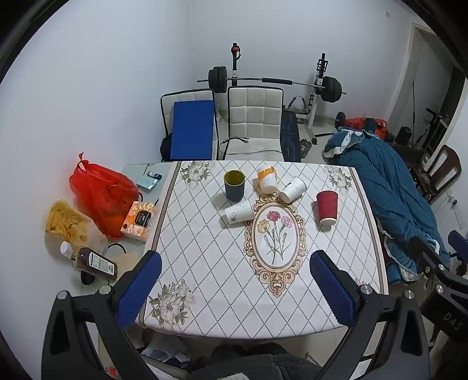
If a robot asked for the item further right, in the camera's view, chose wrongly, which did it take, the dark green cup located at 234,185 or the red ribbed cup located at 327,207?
The dark green cup
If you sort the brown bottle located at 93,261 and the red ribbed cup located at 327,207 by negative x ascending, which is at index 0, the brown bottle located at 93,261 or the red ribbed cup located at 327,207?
The red ribbed cup
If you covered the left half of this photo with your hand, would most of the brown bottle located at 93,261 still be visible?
No
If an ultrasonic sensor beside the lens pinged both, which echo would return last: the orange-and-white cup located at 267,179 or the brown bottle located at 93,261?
The orange-and-white cup
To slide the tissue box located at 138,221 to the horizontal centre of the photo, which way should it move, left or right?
Right
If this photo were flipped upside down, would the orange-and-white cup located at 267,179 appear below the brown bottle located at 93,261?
Yes
